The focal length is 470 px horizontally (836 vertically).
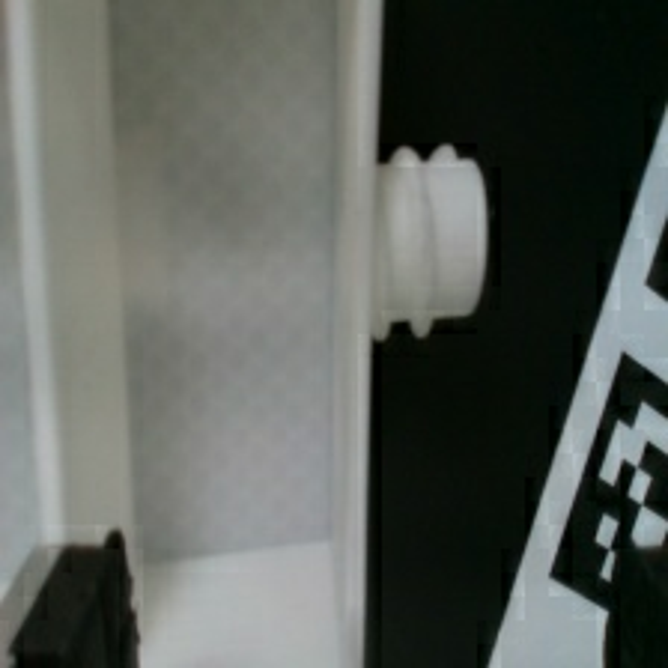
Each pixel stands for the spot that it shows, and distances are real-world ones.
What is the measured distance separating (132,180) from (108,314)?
0.021 meters

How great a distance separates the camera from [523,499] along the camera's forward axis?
0.156m

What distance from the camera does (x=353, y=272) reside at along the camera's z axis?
0.096m

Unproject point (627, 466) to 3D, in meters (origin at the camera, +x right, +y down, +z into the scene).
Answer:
(0.096, 0.026, 0.158)

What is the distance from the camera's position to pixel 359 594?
0.342 feet

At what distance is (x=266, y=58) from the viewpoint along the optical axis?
0.126 metres

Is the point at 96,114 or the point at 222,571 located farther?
the point at 222,571

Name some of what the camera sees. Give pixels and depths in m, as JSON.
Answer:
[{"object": "round white knob", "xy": [436, 240], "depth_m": 0.100}]

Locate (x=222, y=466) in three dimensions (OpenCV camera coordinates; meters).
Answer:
(-0.035, 0.023, 0.141)

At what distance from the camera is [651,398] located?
155 millimetres

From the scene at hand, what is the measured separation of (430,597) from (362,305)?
0.288 feet

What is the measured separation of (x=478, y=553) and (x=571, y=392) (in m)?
0.042

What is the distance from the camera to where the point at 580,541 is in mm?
161

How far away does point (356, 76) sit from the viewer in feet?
0.300

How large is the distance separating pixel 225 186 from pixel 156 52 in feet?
0.083

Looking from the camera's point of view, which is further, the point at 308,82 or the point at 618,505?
the point at 618,505

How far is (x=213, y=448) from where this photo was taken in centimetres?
14.0
